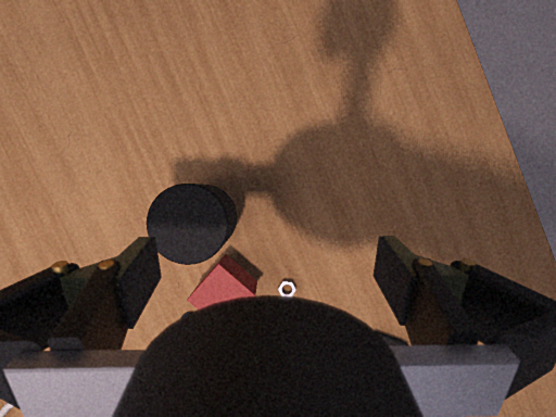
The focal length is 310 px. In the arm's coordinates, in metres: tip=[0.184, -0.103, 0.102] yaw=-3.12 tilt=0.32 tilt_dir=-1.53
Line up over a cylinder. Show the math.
Cylinder: pixel (191, 222)
Spot straight below the gripper: (269, 223)
Error right in the image ≈ -0.051 m
Error up in the image ≈ 0.008 m
Image right, in the arm's axes = (cos(yaw), sin(yaw)) = (cos(-3.12), sin(-3.12)) = (-1.000, -0.022)
Image up, in the arm's axes = (-sin(yaw), cos(yaw)) = (0.022, -1.000)
Move = error right · image right + error up · image up = -0.051 · (-1.000, -0.022) + 0.008 · (0.022, -1.000) = (0.051, -0.007) m
New position = tip + move = (0.184, -0.103) + (0.051, -0.007) = (0.235, -0.110) m
Length of the move = √(0.051² + (-0.007)²) = 0.051 m
Lined up before moving (within 0.02 m)? 0.051 ≥ 0.02, so no
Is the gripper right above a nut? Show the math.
Nut: pixel (287, 293)
Spot straight below the gripper: (269, 223)
Error right in the image ≈ 0.015 m
Error up in the image ≈ -0.058 m
Image right, in the arm's axes = (cos(yaw), sin(yaw)) = (cos(-3.12), sin(-3.12)) = (-1.000, -0.022)
Image up, in the arm's axes = (-sin(yaw), cos(yaw)) = (0.022, -1.000)
Move = error right · image right + error up · image up = 0.015 · (-1.000, -0.022) + (-0.058) · (0.022, -1.000) = (-0.016, 0.058) m
New position = tip + move = (0.184, -0.103) + (-0.016, 0.058) = (0.168, -0.045) m
Length of the move = √((-0.016)² + 0.058²) = 0.060 m
Lined up (within 0.02 m)? 0.060 ≥ 0.02, so no
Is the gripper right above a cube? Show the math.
Cube: pixel (223, 285)
Spot straight below the gripper: (269, 223)
Error right in the image ≈ -0.034 m
Error up in the image ≈ -0.040 m
Image right, in the arm's axes = (cos(yaw), sin(yaw)) = (cos(-3.12), sin(-3.12)) = (-1.000, -0.022)
Image up, in the arm's axes = (-sin(yaw), cos(yaw)) = (0.022, -1.000)
Move = error right · image right + error up · image up = -0.034 · (-1.000, -0.022) + (-0.040) · (0.022, -1.000) = (0.033, 0.041) m
New position = tip + move = (0.184, -0.103) + (0.033, 0.041) = (0.217, -0.062) m
Length of the move = √(0.033² + 0.041²) = 0.053 m
Lined up (within 0.02 m)? 0.053 ≥ 0.02, so no
